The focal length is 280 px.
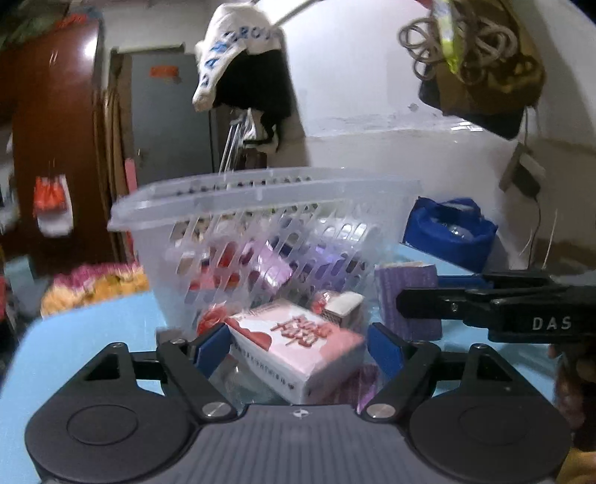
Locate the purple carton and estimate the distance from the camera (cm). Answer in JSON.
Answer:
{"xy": [391, 292], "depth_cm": 16.7}

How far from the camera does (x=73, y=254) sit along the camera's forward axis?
5.573 ft

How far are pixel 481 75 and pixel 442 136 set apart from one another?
34.1 cm

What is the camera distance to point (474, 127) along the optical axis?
0.567m

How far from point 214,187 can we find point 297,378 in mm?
291

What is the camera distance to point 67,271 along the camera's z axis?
1688mm

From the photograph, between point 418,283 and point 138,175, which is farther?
point 138,175

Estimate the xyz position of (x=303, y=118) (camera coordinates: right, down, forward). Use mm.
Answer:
(27, -689, 1186)

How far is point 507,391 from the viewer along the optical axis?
5.6cm

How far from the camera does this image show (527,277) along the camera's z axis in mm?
152

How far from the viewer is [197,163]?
244.2 centimetres

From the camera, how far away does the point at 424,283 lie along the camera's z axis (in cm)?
16.1

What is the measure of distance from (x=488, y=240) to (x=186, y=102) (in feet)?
8.639

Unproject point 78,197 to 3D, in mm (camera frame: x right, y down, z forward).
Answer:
(-1717, -526, 1615)

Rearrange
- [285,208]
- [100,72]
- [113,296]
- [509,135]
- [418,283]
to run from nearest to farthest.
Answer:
[418,283], [285,208], [509,135], [113,296], [100,72]

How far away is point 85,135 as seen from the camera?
1.490 meters

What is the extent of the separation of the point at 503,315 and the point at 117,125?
282.6cm

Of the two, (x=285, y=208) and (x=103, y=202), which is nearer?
(x=285, y=208)
